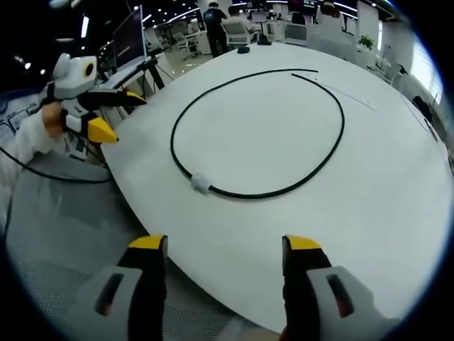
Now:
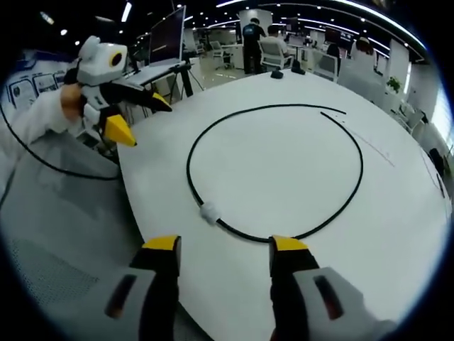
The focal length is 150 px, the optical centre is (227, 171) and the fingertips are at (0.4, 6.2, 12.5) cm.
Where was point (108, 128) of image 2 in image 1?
[90, 130]
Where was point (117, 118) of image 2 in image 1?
[97, 121]
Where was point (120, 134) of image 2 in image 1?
[102, 133]
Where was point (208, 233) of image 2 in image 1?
[202, 202]
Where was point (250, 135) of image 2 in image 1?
[227, 106]
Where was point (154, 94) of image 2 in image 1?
[128, 93]
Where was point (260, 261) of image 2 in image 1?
[258, 217]
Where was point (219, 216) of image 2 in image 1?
[210, 183]
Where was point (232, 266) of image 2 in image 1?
[232, 228]
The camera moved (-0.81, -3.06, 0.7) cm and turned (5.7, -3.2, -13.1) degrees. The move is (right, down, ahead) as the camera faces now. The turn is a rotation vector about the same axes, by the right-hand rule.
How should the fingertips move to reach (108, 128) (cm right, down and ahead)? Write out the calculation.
Same point in image 1: (90, 130)
Lens distortion: too large to triangulate
Estimated depth ≈ 15.9 cm
Right of the camera ≈ -17.1 cm
Down from the camera ≈ -6.2 cm
From the fingertips = (right, down, depth) - fingertips = (-17.1, -6.2, 15.9) - (0.4, 6.2, 12.5) = (-17.5, -12.4, 3.4) cm
Is that point where the fingertips would close? no
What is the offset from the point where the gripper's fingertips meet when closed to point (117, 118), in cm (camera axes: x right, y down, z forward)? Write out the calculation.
Same point in image 1: (97, 121)
Lens distortion: too large to triangulate
Estimated depth ≈ 16.1 cm
Right of the camera ≈ -15.6 cm
Down from the camera ≈ -7.4 cm
From the fingertips = (right, down, depth) - fingertips = (-15.6, -7.4, 16.1) - (0.4, 6.2, 12.5) = (-16.0, -13.6, 3.6) cm
Is that point where the fingertips would close? no
